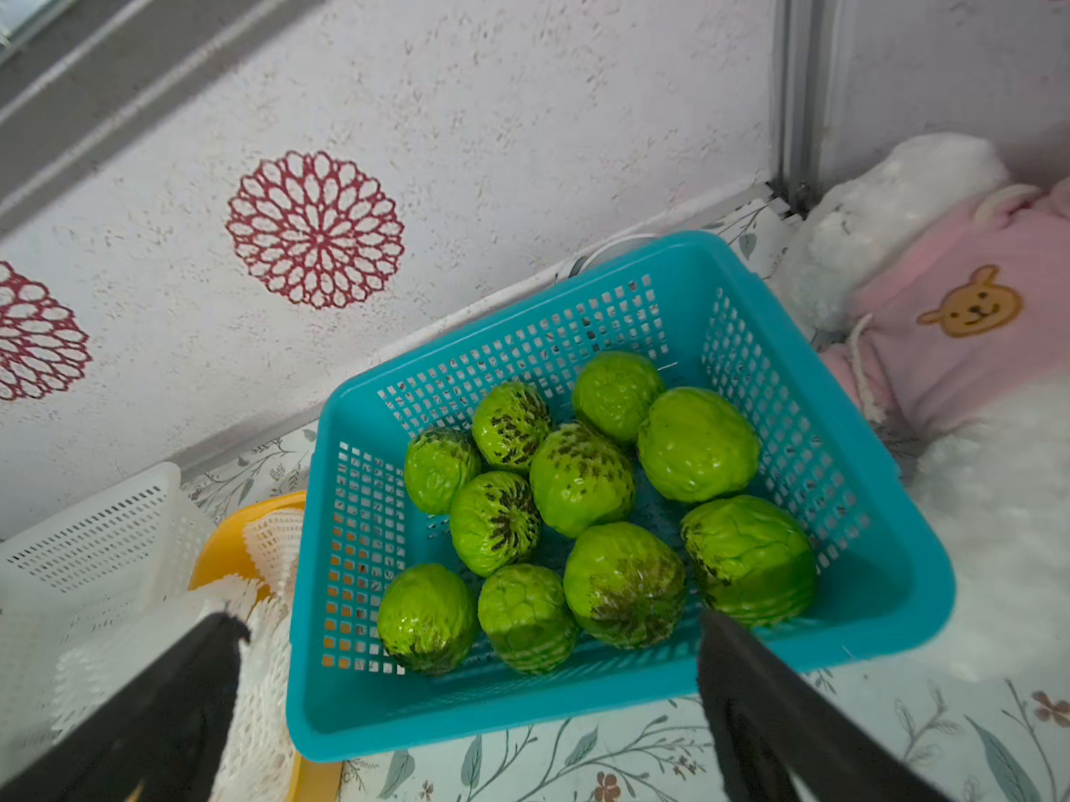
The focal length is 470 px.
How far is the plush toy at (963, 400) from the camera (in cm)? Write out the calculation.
Actual span ≈ 28.4 cm
Edges: (963, 136), (963, 677)
Span in the image = 677 - 136 = 541 px
Distance = focal length * actual span / span in the image = 470 * 28.4 / 541 = 24.7 cm
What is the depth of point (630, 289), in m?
0.38
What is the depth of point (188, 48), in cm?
37.2
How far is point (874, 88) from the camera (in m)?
0.36
